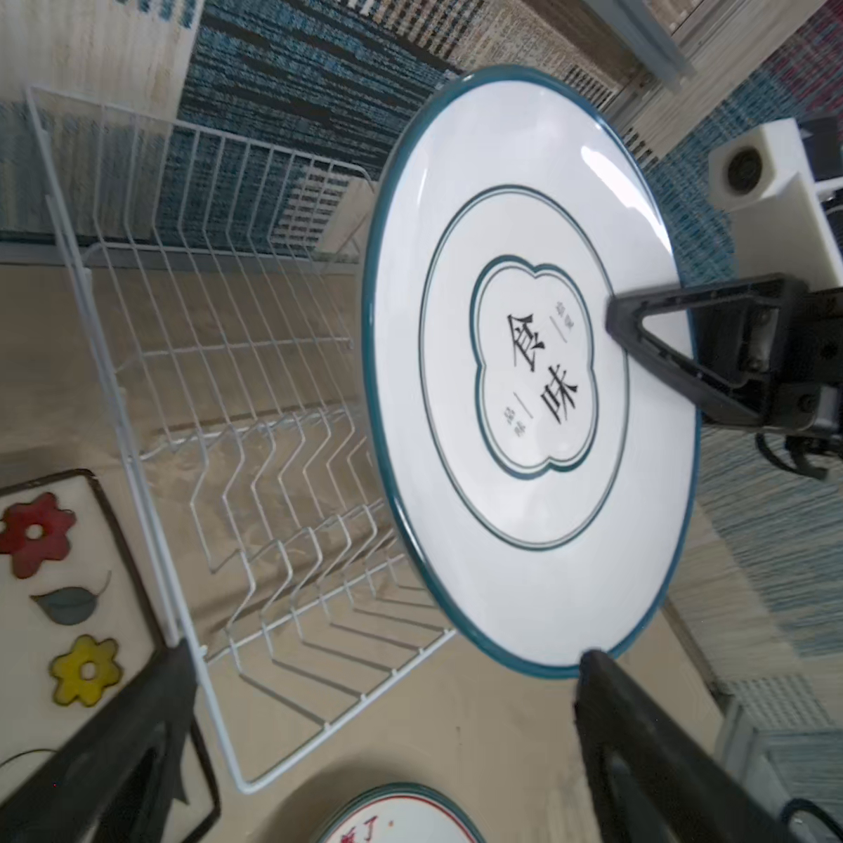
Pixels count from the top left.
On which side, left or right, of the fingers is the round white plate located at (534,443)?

right

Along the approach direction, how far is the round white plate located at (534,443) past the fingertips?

9.1 centimetres

